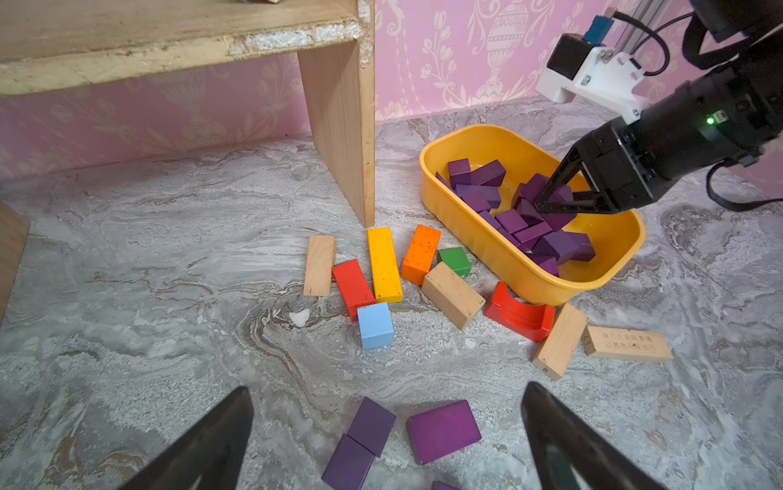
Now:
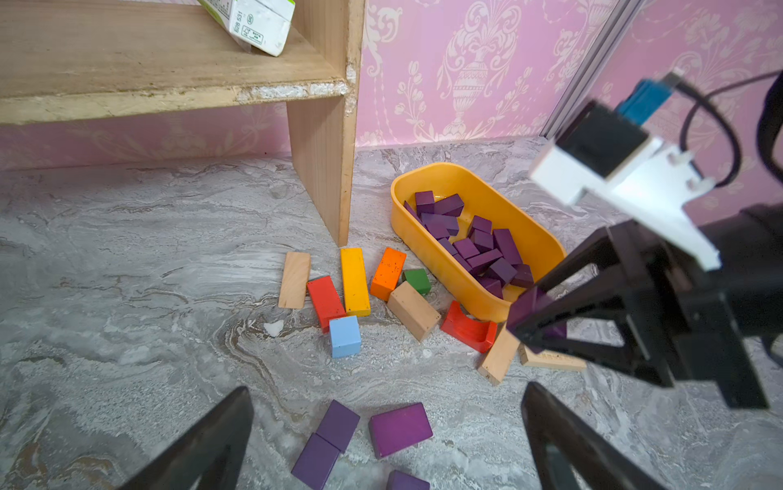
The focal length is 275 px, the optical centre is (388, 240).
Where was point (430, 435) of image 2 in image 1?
[478, 438]
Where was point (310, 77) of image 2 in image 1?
[315, 19]
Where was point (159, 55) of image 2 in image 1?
[144, 13]
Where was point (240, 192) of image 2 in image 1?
[262, 177]
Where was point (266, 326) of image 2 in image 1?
[291, 316]
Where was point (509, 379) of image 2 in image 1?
[571, 372]
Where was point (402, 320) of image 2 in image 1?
[440, 306]
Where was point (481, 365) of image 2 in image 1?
[536, 356]
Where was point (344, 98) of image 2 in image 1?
[358, 44]
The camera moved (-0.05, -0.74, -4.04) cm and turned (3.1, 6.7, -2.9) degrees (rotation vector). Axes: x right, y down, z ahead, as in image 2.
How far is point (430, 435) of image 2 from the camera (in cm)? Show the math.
In image 1: (478, 438)
Lens distortion: small, but non-square pixels can throw off triangulation
Estimated depth ~ 26.4 cm
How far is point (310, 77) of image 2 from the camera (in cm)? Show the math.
In image 1: (315, 19)
Lens distortion: small, but non-square pixels can throw off triangulation
Estimated depth ~ 23.0 cm
